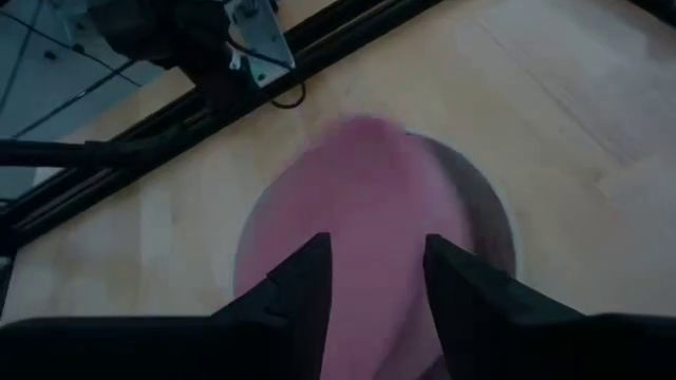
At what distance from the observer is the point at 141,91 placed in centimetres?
49.4

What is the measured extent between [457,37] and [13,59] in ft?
11.482

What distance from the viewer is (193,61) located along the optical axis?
326 mm

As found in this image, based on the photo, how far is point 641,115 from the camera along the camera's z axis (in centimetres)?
23.5

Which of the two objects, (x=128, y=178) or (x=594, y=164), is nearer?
(x=594, y=164)

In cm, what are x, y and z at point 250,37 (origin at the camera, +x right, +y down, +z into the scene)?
(-10.3, -17.9, 39.6)

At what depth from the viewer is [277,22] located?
1.330ft

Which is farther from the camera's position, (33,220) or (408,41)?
(33,220)

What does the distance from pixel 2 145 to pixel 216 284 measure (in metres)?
0.256

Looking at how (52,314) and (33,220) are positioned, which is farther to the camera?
(33,220)

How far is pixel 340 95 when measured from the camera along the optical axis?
1.140ft

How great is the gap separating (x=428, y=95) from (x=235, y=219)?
0.699 feet

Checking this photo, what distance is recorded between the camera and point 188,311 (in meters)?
0.297

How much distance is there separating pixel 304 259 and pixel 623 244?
0.717ft

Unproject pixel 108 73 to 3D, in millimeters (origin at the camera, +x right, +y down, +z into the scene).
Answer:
(-1416, -723, 2070)

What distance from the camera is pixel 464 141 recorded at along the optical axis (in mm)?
274

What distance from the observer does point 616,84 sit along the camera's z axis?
25.0cm
